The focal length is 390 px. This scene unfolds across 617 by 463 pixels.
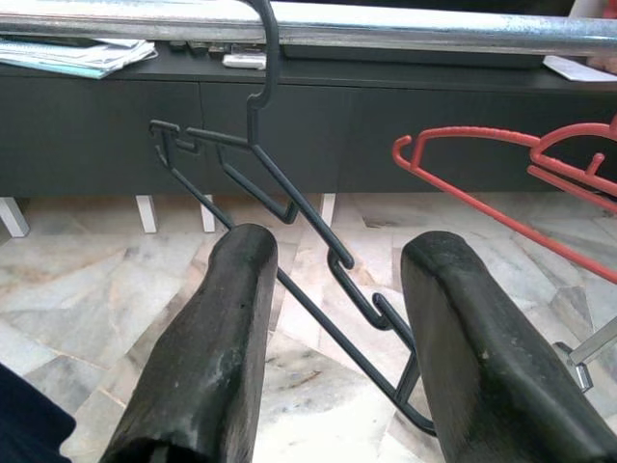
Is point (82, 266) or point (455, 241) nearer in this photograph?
point (455, 241)

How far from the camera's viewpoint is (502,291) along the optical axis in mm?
76

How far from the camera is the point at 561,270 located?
1.264 metres

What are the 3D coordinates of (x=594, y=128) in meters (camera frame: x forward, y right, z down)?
(0.290, 0.218, -0.083)

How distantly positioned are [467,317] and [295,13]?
17.7 centimetres

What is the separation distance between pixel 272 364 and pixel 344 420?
205 mm

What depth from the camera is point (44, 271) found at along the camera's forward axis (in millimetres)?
1048

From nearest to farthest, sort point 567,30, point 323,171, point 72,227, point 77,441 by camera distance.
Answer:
1. point 567,30
2. point 77,441
3. point 323,171
4. point 72,227

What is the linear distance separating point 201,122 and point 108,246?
19.78 inches

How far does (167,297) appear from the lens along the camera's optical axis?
1.023 metres

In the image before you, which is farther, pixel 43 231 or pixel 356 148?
pixel 43 231

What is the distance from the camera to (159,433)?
0.203 ft

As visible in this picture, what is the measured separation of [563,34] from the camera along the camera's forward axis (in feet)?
0.693

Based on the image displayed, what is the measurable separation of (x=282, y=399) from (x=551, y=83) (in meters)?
1.062

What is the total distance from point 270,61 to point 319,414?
0.800m

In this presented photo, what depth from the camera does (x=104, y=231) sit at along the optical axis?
3.877ft

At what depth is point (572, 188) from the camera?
0.327 meters

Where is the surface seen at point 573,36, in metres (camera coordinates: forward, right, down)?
(0.213, 0.148, -0.113)

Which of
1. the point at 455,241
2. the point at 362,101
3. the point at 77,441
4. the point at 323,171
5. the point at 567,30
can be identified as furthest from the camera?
the point at 323,171

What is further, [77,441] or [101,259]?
[101,259]

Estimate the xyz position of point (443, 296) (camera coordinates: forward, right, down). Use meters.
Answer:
(0.076, 0.027, 0.012)

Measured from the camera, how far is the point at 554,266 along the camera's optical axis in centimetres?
127.3

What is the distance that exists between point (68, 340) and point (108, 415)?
22.9 centimetres
